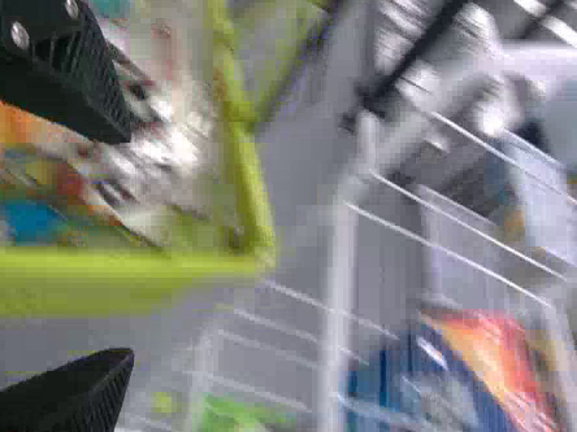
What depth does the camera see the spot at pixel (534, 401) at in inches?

approximately 16.3 in

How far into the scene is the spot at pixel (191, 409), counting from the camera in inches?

approximately 21.9 in

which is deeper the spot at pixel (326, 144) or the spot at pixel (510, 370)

the spot at pixel (326, 144)

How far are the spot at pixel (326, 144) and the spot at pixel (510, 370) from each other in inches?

approximately 67.7 in

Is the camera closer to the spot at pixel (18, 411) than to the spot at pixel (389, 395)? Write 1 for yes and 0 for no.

1

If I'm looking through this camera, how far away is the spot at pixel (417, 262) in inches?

approximately 77.1 in

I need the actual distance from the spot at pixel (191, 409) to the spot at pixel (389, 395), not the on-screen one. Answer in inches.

approximately 9.2 in

